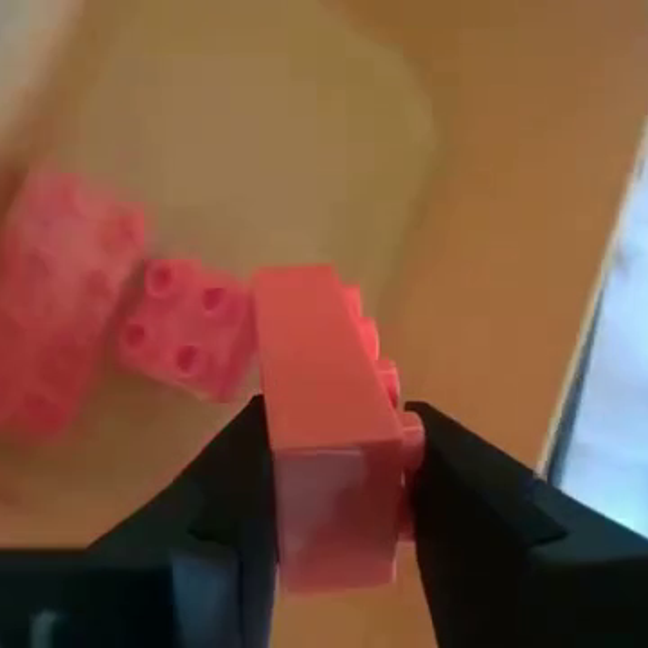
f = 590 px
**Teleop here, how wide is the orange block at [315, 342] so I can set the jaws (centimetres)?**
About 2.2 centimetres.

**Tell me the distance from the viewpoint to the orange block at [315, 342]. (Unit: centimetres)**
Close to 10.9 centimetres.

